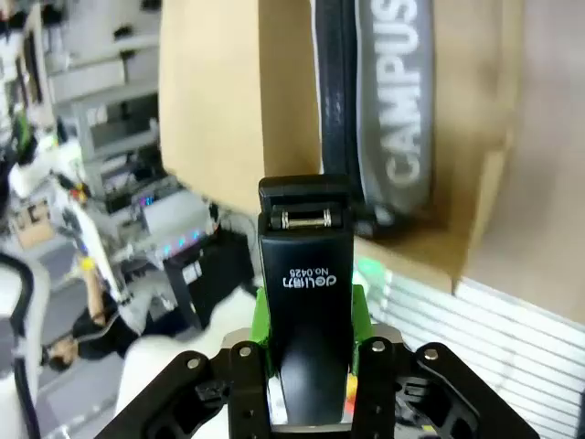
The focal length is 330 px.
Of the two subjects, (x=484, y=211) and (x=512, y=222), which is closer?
(x=484, y=211)

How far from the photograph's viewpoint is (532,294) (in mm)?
252

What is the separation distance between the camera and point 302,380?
118 millimetres

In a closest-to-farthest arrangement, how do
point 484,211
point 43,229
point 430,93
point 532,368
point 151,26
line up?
point 484,211
point 430,93
point 532,368
point 151,26
point 43,229

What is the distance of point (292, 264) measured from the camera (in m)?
0.102

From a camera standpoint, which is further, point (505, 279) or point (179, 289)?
point (179, 289)

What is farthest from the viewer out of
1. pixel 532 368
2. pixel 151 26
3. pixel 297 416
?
pixel 151 26

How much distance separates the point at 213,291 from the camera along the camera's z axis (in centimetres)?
201.8

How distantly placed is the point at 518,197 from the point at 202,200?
220.3 centimetres

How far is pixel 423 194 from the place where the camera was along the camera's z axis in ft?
0.920

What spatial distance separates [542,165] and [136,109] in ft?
7.867

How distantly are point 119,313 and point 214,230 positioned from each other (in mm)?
939

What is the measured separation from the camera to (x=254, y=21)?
23.0 centimetres

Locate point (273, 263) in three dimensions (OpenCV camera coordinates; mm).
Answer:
(-6, 11, 102)

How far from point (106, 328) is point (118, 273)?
519 mm

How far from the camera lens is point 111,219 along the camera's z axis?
6.071 feet

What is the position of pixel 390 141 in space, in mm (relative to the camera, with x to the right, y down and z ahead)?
(78, -68, 250)

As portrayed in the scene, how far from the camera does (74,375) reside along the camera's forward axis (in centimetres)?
289.8

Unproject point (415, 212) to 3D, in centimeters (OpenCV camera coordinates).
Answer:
(11.4, -1.4, 29.5)

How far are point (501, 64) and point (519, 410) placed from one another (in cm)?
38.5

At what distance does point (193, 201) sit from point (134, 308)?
0.897m

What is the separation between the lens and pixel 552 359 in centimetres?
25.3
